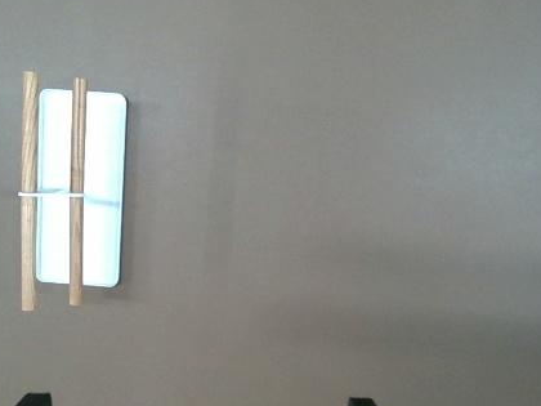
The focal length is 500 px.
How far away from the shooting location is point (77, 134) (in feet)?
1.658

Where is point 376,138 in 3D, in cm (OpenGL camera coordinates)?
(12.8, 7.7, -62.7)

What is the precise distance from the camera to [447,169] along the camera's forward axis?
25.00 inches

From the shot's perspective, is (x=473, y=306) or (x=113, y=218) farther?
(x=473, y=306)

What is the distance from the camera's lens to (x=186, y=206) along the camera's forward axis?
61.7cm

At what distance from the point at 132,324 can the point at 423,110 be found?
0.449m

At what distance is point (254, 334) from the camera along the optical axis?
63.1 centimetres

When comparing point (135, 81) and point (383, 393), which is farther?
point (383, 393)

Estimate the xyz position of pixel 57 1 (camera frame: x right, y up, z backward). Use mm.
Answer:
(-255, 240, -593)

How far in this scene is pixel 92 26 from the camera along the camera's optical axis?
59.7 cm

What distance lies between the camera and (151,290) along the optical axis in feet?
2.033

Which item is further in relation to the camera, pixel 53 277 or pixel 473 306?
pixel 473 306

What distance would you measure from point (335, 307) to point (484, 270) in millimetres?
194

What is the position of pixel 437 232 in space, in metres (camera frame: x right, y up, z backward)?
(0.207, -0.038, -0.639)

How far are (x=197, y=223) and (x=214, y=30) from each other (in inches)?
9.18

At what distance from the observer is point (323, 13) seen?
0.614 m

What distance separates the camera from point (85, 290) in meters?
0.614

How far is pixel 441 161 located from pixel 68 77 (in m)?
0.466

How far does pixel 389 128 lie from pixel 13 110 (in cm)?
46.1

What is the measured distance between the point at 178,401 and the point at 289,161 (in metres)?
0.340

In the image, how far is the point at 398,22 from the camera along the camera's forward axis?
62.1 cm
